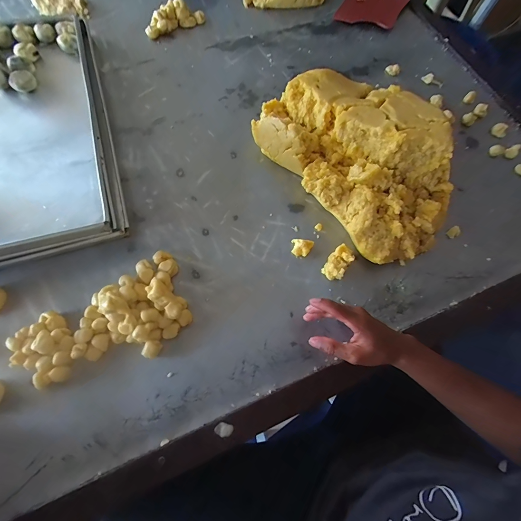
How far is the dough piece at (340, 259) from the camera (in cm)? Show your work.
Opposite edges: (348, 247), (327, 278)
True size ≈ 5.8 cm
Size in the image = √((348 - 327)² + (278 - 247)²) = 37 px
Focal length ≈ 290 px
Depth = focal length × true size / size in the image = 290 × 5.8 / 37 = 45.5 cm
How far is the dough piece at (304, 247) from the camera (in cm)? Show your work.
Opposite edges: (291, 243), (314, 243)
True size ≈ 3.5 cm
Size in the image = 314 - 291 = 23 px
Depth = focal length × true size / size in the image = 290 × 3.5 / 23 = 44.1 cm
